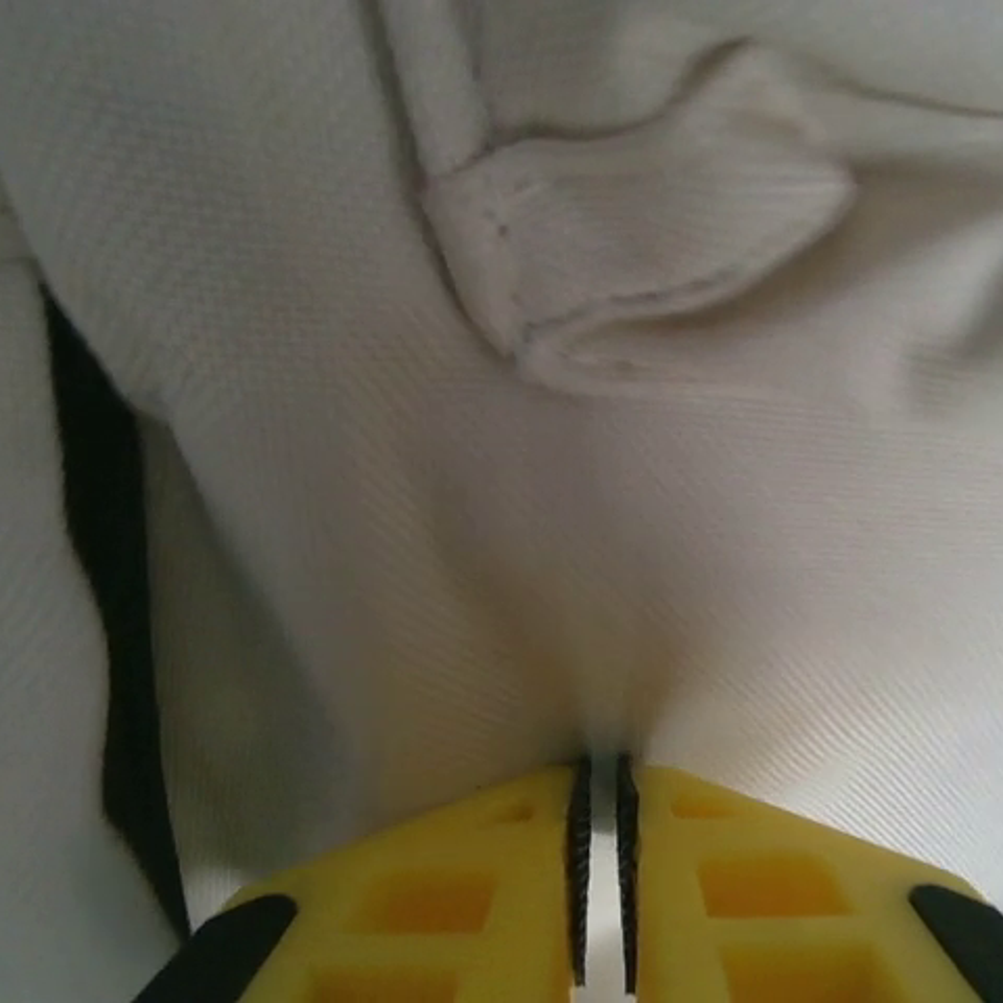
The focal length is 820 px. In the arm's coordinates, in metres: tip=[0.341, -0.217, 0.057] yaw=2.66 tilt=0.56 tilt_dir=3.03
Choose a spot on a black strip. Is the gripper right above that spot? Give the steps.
Black strip: pixel (99, 429)
Where the gripper would land: (605, 801)
Gap right in the image ≈ -0.043 m
Gap up in the image ≈ 0.048 m
Image right, in the arm's axes = (cos(yaw), sin(yaw)) = (cos(2.66), sin(2.66)) = (-0.886, 0.463)
Image up, in the arm's axes = (-sin(yaw), cos(yaw)) = (-0.463, -0.886)
Move = gap right × image right + gap up × image up = -0.043 × (-0.886, 0.463) + 0.048 × (-0.463, -0.886) = (0.016, -0.062) m
Target = tip + move = (0.341, -0.217) + (0.016, -0.062) = (0.357, -0.279) m
Length of the move = √(0.016² + (-0.062)²) = 0.064 m
Lined up (within 0.02 m)? 0.064 ≥ 0.02, so no
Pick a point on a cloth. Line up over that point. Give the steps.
Cloth: pixel (736, 391)
Where the gripper would land: (605, 801)
Gap right in the image ≈ 0.008 m
Gap up in the image ≈ 0.048 m
Image right, in the arm's axes = (cos(yaw), sin(yaw)) = (cos(2.66), sin(2.66)) = (-0.886, 0.463)
Image up, in the arm's axes = (-sin(yaw), cos(yaw)) = (-0.463, -0.886)
Move = gap right × image right + gap up × image up = 0.008 × (-0.886, 0.463) + 0.048 × (-0.463, -0.886) = (-0.029, -0.039) m
Target = tip + move = (0.341, -0.217) + (-0.029, -0.039) = (0.312, -0.256) m
Length of the move = √((-0.029)² + (-0.039)²) = 0.049 m
Lined up to begin with (within 0.02 m)? 0.049 ≥ 0.02, so no
